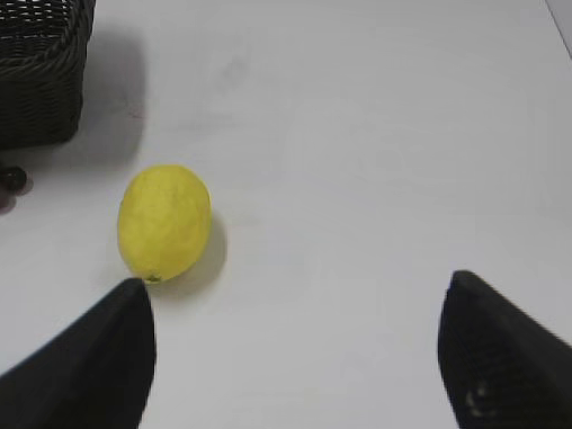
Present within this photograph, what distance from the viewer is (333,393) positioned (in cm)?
33.1

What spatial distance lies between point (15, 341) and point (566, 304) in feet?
1.156

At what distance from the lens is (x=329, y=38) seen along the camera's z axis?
1.760ft

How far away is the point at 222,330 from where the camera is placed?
353 mm

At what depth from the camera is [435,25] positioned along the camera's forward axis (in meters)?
0.556

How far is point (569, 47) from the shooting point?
0.540 m

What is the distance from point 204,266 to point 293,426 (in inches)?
4.73

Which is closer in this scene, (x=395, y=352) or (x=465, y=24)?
(x=395, y=352)

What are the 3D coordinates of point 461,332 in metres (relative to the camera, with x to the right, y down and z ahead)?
(0.034, 0.023, 0.108)

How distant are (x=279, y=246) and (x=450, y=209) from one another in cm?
13.5

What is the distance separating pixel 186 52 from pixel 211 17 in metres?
0.059

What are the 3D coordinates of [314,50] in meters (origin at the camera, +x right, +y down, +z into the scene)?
(0.027, -0.157, 0.525)

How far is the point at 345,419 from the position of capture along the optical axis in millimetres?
323

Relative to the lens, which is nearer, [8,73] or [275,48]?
[8,73]

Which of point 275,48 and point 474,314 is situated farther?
point 275,48

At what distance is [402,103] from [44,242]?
12.16 inches

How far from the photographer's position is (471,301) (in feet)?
0.342

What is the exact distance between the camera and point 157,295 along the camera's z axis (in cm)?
36.4

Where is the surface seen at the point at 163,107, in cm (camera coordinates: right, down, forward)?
(-10.2, -9.0, 46.7)

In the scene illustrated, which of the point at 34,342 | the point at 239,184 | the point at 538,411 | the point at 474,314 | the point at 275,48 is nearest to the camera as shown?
the point at 538,411

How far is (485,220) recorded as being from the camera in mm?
413

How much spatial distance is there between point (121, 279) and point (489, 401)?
0.988ft

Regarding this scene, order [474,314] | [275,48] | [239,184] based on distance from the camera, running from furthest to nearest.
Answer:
[275,48], [239,184], [474,314]
